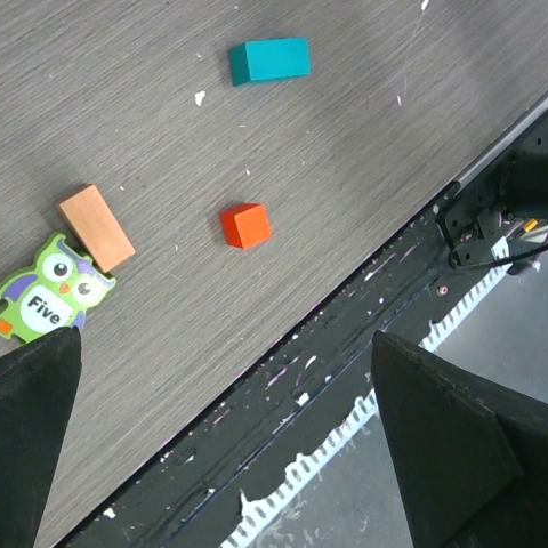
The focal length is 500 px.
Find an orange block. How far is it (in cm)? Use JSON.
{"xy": [246, 226], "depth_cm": 34.5}
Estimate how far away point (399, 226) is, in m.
0.444
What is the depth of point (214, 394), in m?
0.386
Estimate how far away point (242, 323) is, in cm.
38.7
